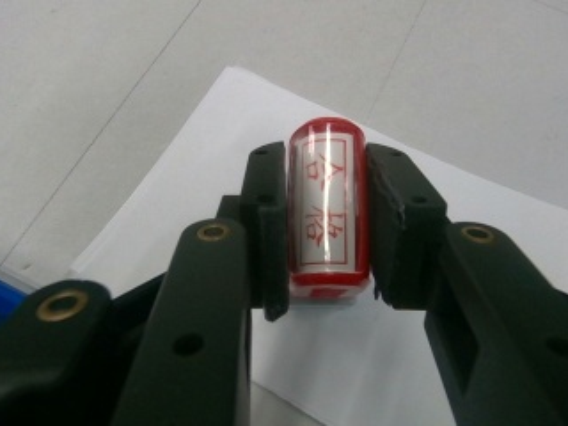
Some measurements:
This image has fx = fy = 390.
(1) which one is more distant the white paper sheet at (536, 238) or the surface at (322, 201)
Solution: The white paper sheet at (536, 238)
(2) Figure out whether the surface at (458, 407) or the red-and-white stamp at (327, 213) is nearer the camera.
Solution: The surface at (458, 407)
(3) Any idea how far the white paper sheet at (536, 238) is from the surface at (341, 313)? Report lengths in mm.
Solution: Roughly 79 mm
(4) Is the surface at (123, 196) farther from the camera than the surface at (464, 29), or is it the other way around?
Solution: The surface at (464, 29)
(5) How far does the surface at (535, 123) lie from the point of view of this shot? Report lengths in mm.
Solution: Roughly 156 mm
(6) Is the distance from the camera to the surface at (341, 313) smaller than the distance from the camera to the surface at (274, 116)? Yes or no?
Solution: Yes
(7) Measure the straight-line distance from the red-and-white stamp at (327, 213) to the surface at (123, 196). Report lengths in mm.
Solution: Roughly 83 mm
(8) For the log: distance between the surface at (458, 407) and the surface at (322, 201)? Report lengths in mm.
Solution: Roughly 55 mm
